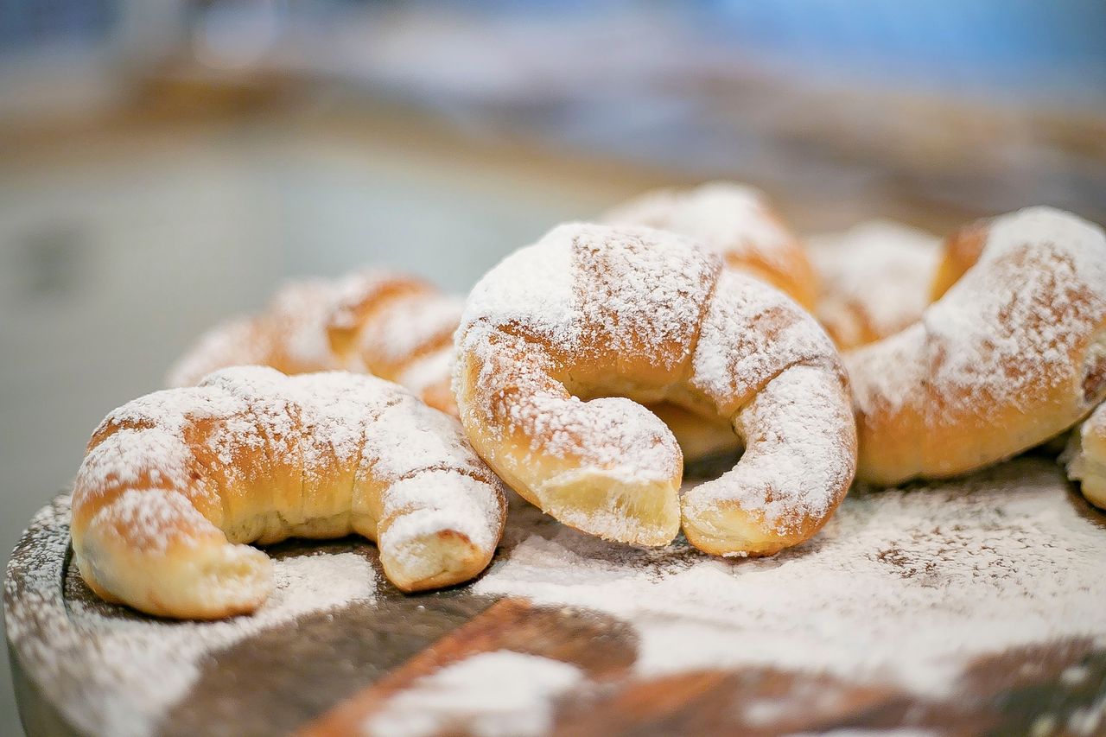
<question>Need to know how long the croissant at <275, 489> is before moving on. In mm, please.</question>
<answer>110 millimeters</answer>
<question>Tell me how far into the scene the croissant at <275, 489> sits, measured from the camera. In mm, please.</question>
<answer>379 millimeters</answer>
